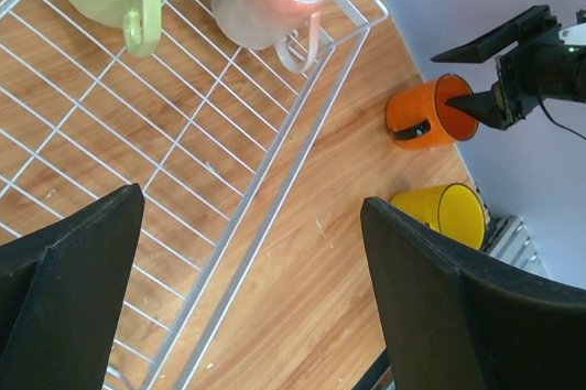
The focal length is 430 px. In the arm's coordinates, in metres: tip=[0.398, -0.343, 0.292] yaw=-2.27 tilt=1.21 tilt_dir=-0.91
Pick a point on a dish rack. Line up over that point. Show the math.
Dish rack: pixel (31, 119)
Where the gripper would land: (102, 237)
Gap right in the image ≈ -0.071 m
Gap up in the image ≈ 0.096 m
Image right, in the arm's axes = (cos(yaw), sin(yaw)) = (cos(-2.27), sin(-2.27)) = (-0.644, -0.765)
Image up, in the arm's axes = (-sin(yaw), cos(yaw)) = (0.765, -0.644)
Move = gap right × image right + gap up × image up = -0.071 × (-0.644, -0.765) + 0.096 × (0.765, -0.644) = (0.119, -0.008) m
Goal = tip + move = (0.398, -0.343) + (0.119, -0.008) = (0.517, -0.351) m
Length of the move = √(0.119² + (-0.008)²) = 0.119 m
Lined up before the move (within 0.02 m)? 0.119 ≥ 0.02, so no
